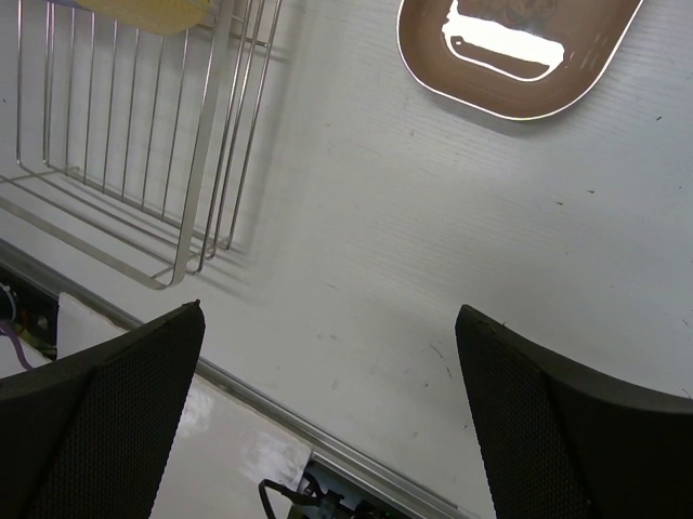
Q: Tell me if the tan-pink plate seen at x=519, y=55 is beyond 210 millimeters from the camera.
[A] No
[B] Yes
A: B
Q: Camera-to-spot at pixel x=543, y=208 range?
[A] 149 millimeters
[B] 322 millimeters
[C] 68 millimeters
A: B
Q: Find the distance between the spot at pixel x=196, y=47 and the camera.
[A] 654 millimeters
[B] 259 millimeters
[C] 411 millimeters
A: C
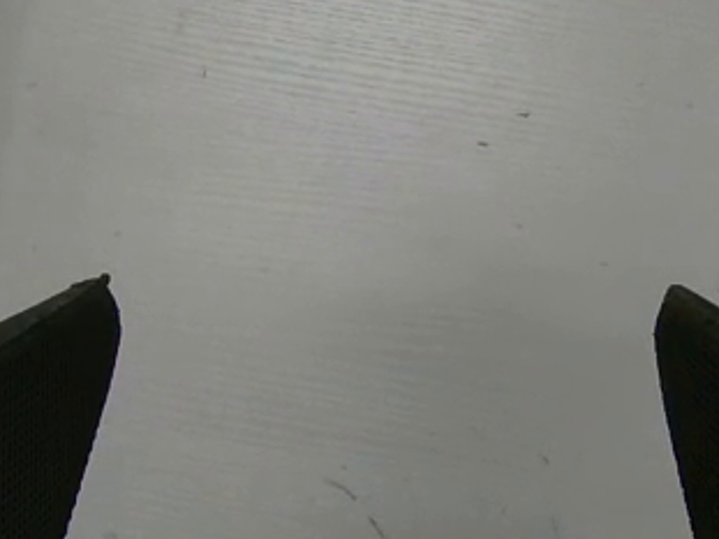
Q: Tell me if the spot at pixel x=562, y=75 is beyond 280 millimeters from the camera.
[A] Yes
[B] No
A: A
Q: Camera-to-spot at pixel x=327, y=174 range?
[A] 397 millimeters
[B] 575 millimeters
[C] 1205 millimeters
[D] 833 millimeters
A: A
Q: Find the distance between the spot at pixel x=146, y=10 and the camera.
[A] 167 millimeters
[B] 259 millimeters
[C] 402 millimeters
A: C
